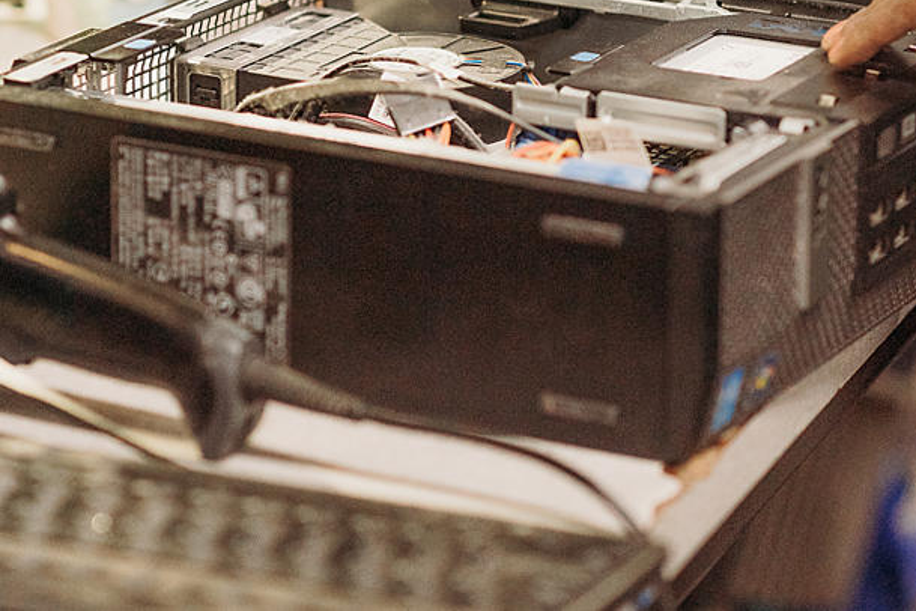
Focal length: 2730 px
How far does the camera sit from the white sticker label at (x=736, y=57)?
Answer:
44.3in
